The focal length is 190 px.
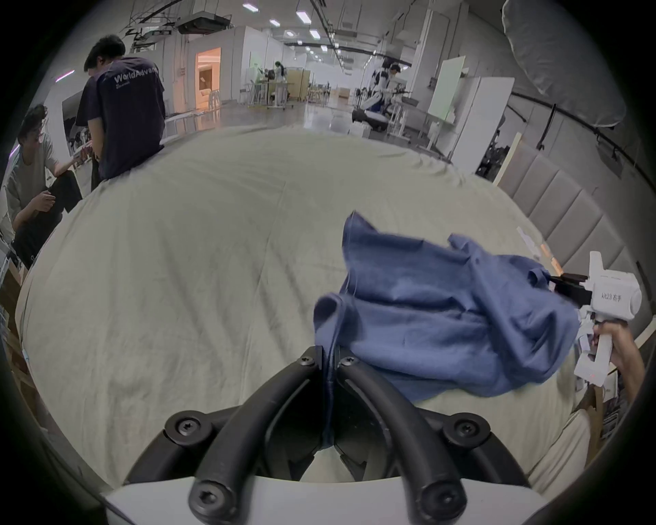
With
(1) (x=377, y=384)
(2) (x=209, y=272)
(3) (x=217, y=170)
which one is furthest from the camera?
(3) (x=217, y=170)

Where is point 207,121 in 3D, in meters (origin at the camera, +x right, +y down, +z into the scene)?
(-2.656, -3.124, 2.991)

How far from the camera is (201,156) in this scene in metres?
0.445

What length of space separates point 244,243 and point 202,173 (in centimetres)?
29.8

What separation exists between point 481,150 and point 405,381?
9.950ft

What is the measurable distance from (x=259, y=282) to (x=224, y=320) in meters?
0.060

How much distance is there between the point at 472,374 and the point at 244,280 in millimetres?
279

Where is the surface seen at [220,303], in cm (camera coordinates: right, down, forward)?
(-12.0, 4.4, 19.3)

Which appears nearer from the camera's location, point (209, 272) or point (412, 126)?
point (209, 272)

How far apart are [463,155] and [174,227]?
3477mm

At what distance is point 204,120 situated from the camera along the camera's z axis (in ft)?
10.112

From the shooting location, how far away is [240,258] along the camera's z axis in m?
0.236

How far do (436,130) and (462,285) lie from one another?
4.436 meters

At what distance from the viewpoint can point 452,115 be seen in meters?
2.292

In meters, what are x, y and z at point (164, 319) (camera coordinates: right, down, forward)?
(-0.187, 0.064, 0.165)

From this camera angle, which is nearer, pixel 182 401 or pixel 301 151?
pixel 182 401

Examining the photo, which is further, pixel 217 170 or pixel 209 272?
pixel 217 170

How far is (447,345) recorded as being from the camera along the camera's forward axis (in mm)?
172

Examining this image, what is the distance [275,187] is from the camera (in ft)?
1.168

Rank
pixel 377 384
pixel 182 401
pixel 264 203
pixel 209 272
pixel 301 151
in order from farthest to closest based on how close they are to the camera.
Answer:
1. pixel 301 151
2. pixel 264 203
3. pixel 209 272
4. pixel 182 401
5. pixel 377 384

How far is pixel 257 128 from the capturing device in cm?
67.2

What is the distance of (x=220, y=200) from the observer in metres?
0.311

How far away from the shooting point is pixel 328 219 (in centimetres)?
31.2
